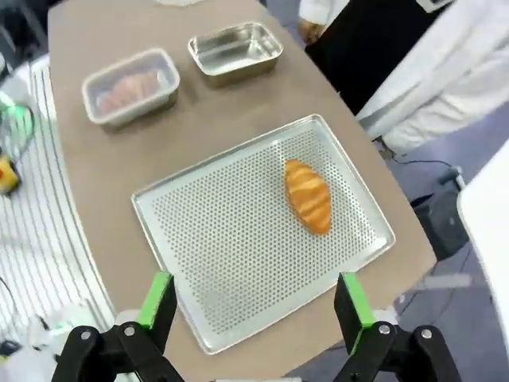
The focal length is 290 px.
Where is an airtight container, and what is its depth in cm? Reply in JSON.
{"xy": [131, 112], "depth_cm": 48.9}
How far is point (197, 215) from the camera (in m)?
0.496
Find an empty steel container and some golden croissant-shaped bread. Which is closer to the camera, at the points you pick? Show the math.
Empty steel container: at (236, 49), depth ≈ 61.6 cm
Golden croissant-shaped bread: at (308, 196), depth ≈ 48.2 cm
Depths: 48.2 < 61.6
Answer: golden croissant-shaped bread
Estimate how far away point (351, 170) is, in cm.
55.5
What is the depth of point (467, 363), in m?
1.321
